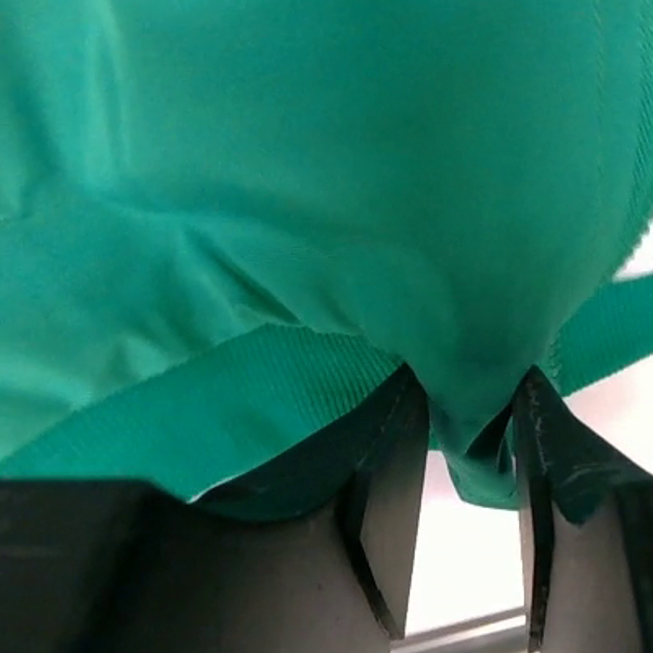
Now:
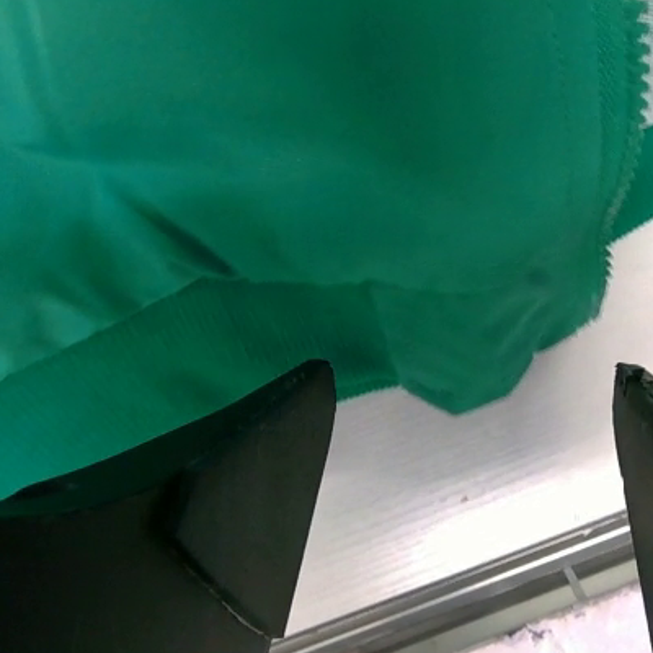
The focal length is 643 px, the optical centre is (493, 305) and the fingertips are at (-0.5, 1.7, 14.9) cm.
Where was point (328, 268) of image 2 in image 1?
[377, 332]
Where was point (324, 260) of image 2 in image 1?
[373, 324]
